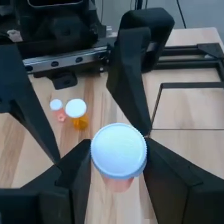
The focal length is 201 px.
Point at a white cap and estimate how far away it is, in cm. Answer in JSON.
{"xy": [119, 149], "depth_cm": 8.7}
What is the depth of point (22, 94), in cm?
11.9
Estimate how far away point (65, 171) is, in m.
0.067
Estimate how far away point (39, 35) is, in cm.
14.9
